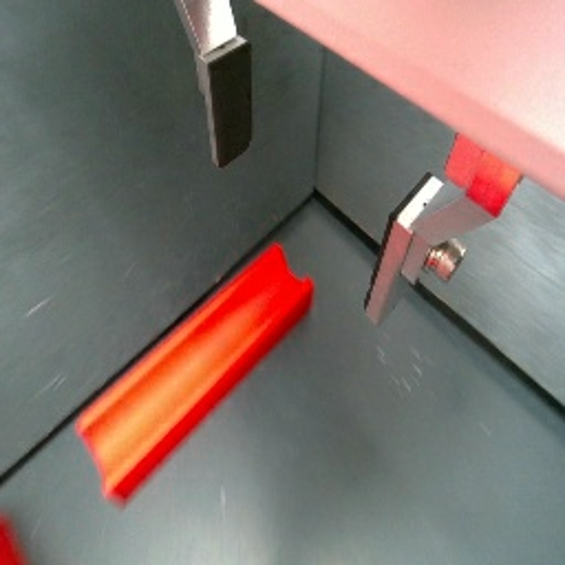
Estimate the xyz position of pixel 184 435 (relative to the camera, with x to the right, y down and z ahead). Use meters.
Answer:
(-0.054, 0.067, 0.204)

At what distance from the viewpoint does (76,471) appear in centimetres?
19.8

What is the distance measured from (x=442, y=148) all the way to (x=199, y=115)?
0.566 ft

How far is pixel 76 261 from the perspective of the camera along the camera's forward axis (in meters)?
0.203

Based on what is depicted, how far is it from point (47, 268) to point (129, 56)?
0.108 m

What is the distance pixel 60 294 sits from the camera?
20.0 centimetres

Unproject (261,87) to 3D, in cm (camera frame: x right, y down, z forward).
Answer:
(-1.1, -11.3, 26.3)

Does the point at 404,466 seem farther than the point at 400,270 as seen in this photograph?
Yes

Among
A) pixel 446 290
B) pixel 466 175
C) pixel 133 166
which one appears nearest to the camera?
pixel 466 175

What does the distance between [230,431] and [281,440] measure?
3.1 centimetres

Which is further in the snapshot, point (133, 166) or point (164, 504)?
point (133, 166)

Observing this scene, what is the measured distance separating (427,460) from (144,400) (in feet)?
0.555

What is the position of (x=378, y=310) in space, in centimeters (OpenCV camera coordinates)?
(3.5, 0.6, 11.6)

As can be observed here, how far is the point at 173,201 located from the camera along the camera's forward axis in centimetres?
23.2

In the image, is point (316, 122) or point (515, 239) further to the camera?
point (316, 122)

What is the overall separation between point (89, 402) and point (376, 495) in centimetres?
17.8

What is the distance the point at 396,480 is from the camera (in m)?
0.199

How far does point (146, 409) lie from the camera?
20.0cm

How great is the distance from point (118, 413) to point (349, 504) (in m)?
0.137

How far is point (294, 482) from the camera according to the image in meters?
0.197

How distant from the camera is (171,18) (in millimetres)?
225

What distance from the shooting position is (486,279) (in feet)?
0.757

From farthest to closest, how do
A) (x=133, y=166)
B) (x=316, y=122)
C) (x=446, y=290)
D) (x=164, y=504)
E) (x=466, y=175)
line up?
(x=316, y=122) → (x=446, y=290) → (x=133, y=166) → (x=164, y=504) → (x=466, y=175)
